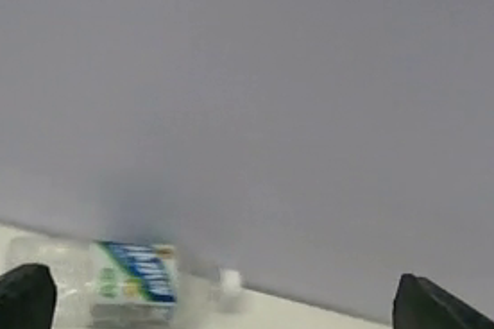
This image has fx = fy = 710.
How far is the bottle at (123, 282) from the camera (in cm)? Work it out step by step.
Real size ≈ 7.1 cm
Edges: (121, 327), (125, 243)
Size in the image = √((125 - 121)² + (327 - 243)²) = 84 px
Distance from the camera = focal length · real size / size in the image = 710 · 7.1 / 84 = 60.0 cm
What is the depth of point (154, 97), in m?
0.48
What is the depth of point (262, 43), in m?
0.42
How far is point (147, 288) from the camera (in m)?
0.56
